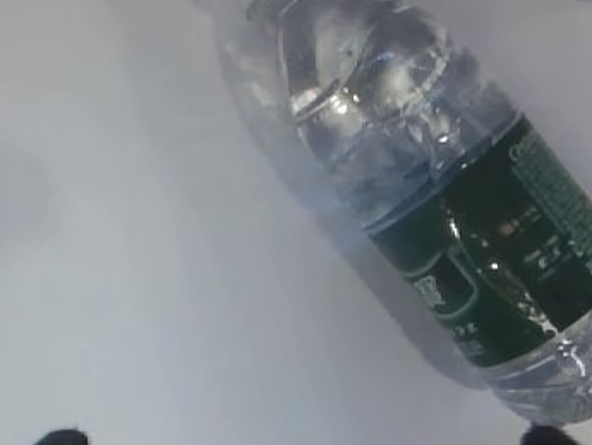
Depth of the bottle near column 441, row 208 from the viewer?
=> 9.5 inches
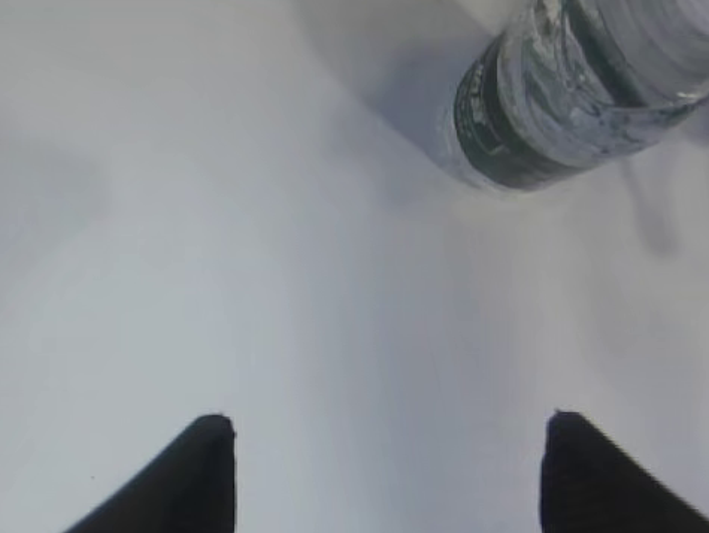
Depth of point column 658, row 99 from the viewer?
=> 7.5 inches
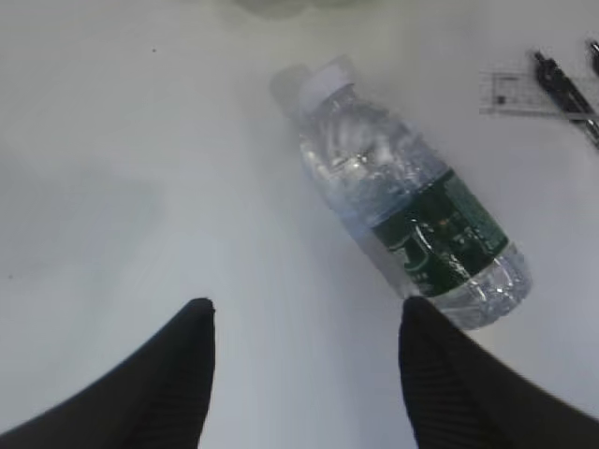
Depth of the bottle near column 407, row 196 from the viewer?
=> 10.1 inches
